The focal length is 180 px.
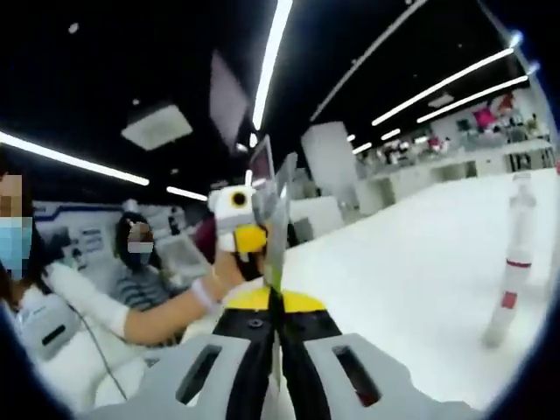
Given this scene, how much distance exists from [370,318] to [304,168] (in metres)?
4.892

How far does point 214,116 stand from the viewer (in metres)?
1.014

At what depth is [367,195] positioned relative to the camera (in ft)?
10.649

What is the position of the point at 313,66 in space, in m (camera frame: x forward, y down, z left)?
(2.397, -2.370, -0.583)

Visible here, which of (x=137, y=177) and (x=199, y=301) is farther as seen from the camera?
(x=137, y=177)

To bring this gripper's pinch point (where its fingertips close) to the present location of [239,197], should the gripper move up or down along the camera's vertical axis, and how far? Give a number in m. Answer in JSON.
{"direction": "up", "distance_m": 0.073}

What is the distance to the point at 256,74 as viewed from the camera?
7.298 ft

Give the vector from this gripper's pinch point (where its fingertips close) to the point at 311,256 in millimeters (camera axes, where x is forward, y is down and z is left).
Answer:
(345, 70, -76)

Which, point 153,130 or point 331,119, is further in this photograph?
point 331,119

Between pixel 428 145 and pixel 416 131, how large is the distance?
1.793 feet

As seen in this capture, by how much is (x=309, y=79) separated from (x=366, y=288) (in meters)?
3.537

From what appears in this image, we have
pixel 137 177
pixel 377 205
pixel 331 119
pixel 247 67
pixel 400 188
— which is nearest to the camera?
pixel 247 67

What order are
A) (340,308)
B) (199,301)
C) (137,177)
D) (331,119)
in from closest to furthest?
(340,308) < (199,301) < (137,177) < (331,119)

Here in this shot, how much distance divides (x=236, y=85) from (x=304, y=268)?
65.7cm

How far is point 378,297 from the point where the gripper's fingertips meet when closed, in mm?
166

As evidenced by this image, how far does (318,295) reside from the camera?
27.9cm

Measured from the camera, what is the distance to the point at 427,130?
338.1 centimetres

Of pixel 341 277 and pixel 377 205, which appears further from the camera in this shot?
pixel 377 205

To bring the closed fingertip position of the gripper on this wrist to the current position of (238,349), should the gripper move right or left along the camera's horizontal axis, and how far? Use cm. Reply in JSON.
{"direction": "left", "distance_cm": 2.7}

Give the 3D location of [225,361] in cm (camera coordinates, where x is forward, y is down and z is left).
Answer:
(4.7, 5.4, 1.9)

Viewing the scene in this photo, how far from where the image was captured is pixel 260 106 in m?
2.816

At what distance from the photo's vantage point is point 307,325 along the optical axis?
71mm

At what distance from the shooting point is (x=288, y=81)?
273.6 centimetres

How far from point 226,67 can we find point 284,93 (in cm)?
304.3

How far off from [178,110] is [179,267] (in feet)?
6.679

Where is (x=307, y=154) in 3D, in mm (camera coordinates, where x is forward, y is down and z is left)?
(4660, -1421, -750)

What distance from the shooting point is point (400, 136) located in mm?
3896
